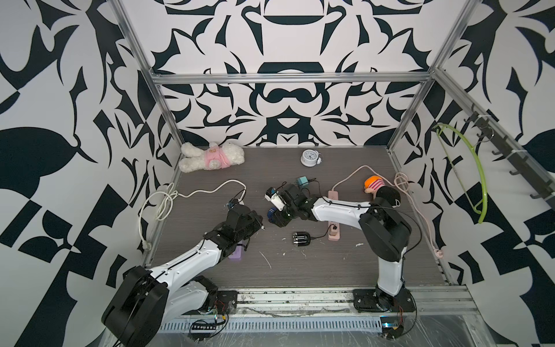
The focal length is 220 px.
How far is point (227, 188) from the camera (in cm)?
103.4
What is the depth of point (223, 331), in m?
0.699
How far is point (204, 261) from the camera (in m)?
0.542
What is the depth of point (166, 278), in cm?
45.7
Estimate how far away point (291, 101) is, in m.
1.052
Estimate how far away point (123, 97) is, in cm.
78.4
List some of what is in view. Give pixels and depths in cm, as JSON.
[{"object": "white power strip cable", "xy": [146, 245], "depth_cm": 89.1}, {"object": "white plush toy pink outfit", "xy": [194, 159], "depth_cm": 103.3}, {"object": "small white alarm clock", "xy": [309, 157], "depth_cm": 112.6}, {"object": "aluminium frame", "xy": [446, 307], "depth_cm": 74.4}, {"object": "green plastic hanger", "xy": [438, 132], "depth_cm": 88.8}, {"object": "pink power strip cable", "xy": [401, 180], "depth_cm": 113.3}]
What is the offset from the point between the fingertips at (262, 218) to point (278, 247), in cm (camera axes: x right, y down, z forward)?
6.4, 11.7, 0.5
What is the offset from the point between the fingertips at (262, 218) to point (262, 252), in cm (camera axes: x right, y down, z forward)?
0.4, 13.4, -0.5
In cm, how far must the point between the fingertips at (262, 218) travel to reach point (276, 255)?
15.6
